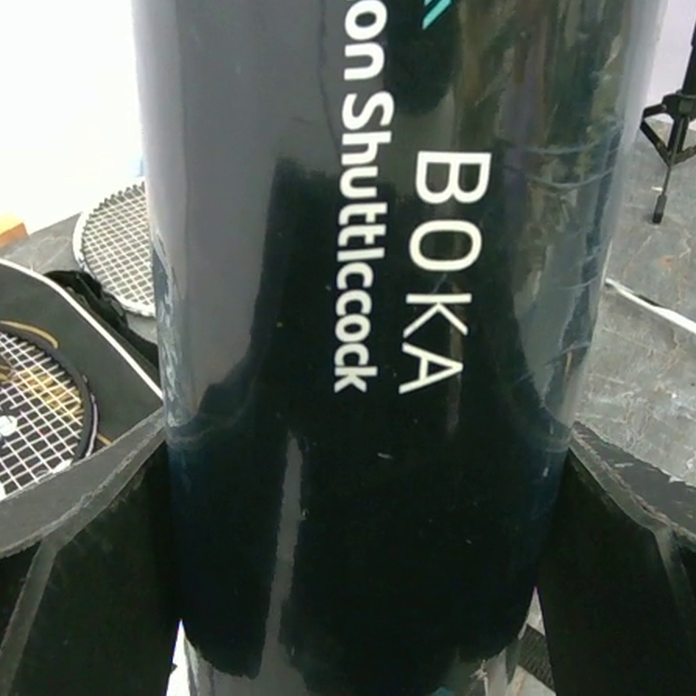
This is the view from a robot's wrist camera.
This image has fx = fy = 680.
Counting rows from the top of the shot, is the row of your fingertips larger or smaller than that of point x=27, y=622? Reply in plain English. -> The row number is smaller for the fingertips.
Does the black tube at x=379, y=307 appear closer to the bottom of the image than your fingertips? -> No.
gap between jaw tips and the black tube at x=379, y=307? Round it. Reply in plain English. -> Straight-line range from the fingertips to the black tube at x=379, y=307: 8 centimeters.
